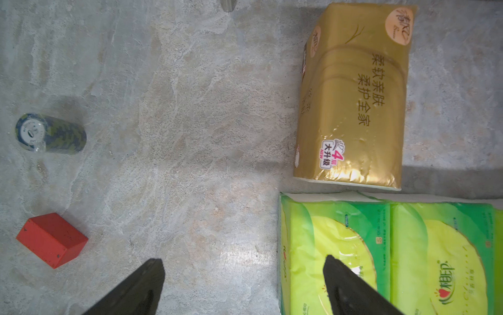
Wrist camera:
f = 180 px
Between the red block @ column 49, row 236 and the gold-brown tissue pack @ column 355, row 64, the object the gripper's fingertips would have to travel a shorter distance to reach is the gold-brown tissue pack.
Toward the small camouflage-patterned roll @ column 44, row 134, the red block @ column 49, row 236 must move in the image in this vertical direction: up.
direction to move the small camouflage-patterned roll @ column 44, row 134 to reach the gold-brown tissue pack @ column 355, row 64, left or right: right
